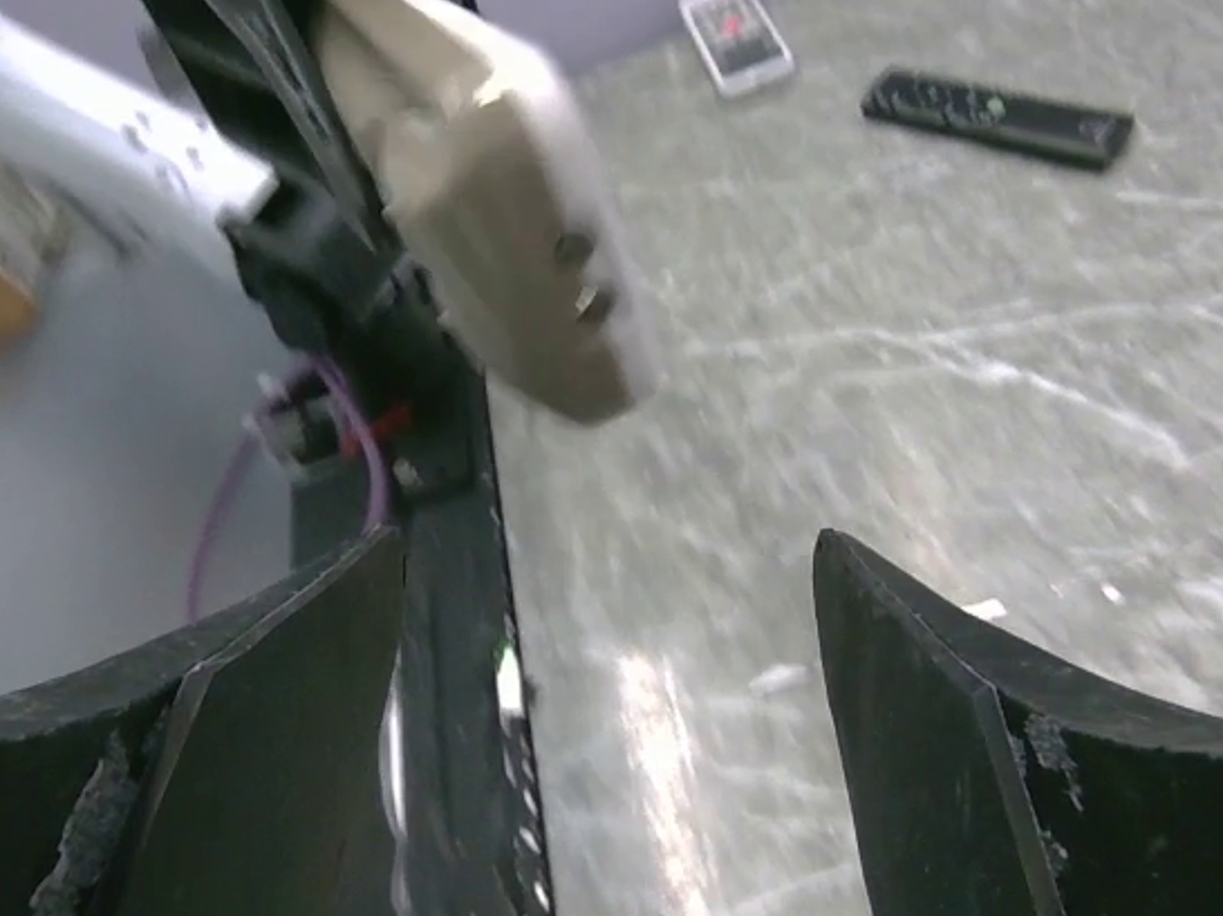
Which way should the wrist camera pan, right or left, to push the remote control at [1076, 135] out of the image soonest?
left
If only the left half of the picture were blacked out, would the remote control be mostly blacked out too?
no
